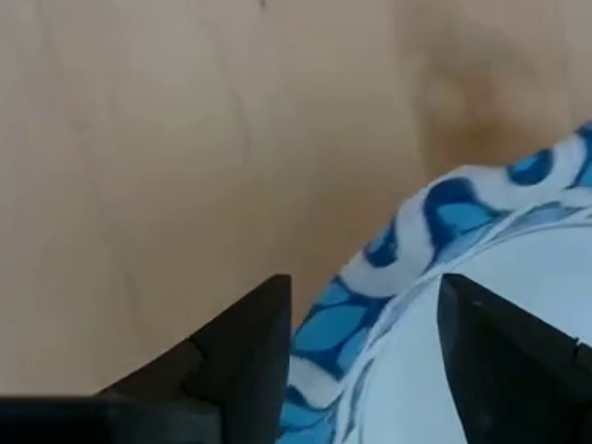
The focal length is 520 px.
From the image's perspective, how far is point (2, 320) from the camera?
16.6 cm

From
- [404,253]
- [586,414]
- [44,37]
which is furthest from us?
[44,37]

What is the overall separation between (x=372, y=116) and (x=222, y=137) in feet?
0.152

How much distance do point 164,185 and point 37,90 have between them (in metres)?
0.047

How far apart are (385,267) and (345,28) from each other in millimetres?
78

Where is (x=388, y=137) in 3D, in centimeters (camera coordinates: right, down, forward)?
(2.9, -2.6, 15.9)

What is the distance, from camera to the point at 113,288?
165 millimetres

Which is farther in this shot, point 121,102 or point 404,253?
point 121,102

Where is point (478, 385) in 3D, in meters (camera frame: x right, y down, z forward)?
(0.030, 0.027, 0.084)

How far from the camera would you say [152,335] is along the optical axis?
0.167 m

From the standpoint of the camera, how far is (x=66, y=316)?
0.545 feet

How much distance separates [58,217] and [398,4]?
12.3cm

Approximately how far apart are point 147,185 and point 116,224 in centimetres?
1.5

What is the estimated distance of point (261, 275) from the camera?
16.4 centimetres

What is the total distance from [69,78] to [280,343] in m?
0.116

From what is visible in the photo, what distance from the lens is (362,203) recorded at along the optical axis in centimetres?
16.2

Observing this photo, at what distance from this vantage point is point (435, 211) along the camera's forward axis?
0.117 meters

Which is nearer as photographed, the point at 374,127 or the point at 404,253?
the point at 404,253

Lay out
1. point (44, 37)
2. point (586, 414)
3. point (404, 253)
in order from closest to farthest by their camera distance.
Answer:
point (586, 414) → point (404, 253) → point (44, 37)

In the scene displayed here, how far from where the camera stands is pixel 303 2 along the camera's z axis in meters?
0.155

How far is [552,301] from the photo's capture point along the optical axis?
156mm

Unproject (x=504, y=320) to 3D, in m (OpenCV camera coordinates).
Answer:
(0.033, 0.016, 0.081)

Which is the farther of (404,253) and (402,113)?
(402,113)
